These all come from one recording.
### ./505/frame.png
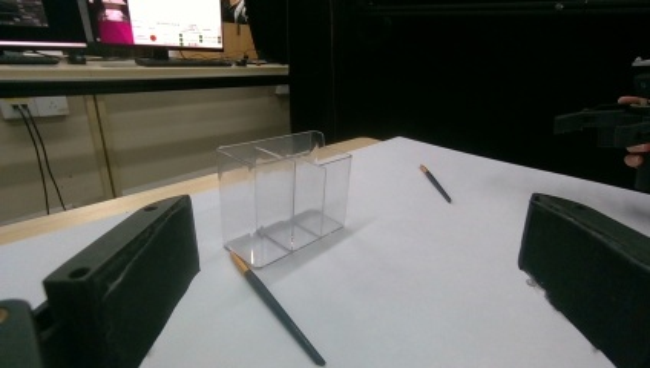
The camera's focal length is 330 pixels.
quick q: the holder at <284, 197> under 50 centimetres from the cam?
yes
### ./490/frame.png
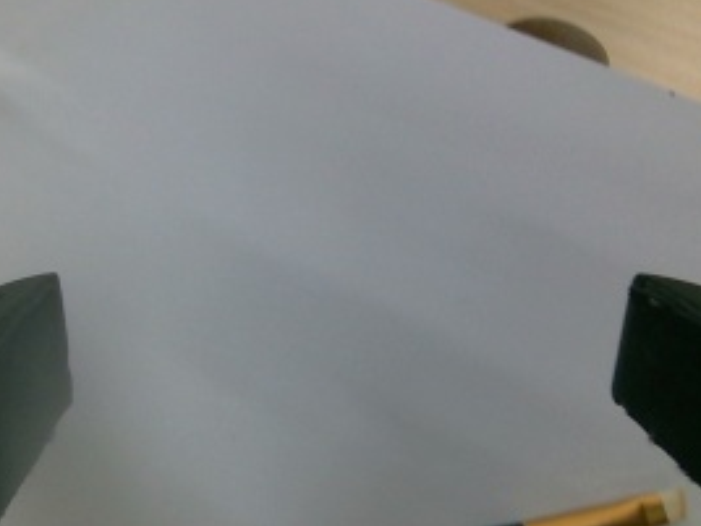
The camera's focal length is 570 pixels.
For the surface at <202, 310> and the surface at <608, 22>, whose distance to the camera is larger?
surface at <608, 22>
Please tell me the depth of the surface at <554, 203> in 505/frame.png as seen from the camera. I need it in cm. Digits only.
7.5
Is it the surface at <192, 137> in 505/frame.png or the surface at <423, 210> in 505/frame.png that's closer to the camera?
surface at <423, 210> in 505/frame.png
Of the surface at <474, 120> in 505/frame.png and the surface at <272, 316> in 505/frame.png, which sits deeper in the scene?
surface at <474, 120> in 505/frame.png
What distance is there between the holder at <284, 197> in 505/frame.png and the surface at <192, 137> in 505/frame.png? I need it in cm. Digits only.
148.7
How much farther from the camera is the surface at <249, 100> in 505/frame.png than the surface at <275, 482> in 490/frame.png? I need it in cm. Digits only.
167.5
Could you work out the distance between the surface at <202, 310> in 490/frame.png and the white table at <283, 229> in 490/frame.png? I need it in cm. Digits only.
3.7
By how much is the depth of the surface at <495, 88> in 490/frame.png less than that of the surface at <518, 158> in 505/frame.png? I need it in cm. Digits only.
101.9
